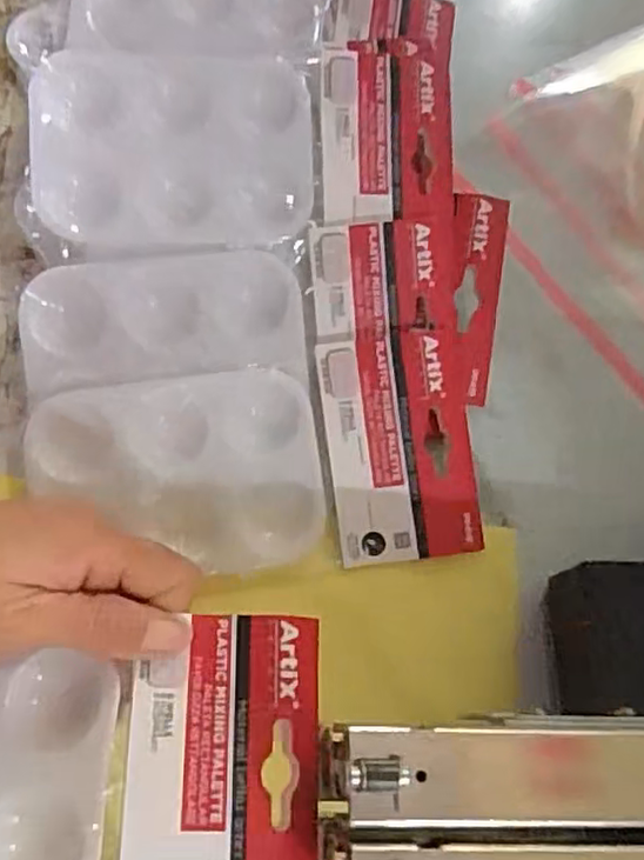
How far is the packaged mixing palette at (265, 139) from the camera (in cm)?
34.1
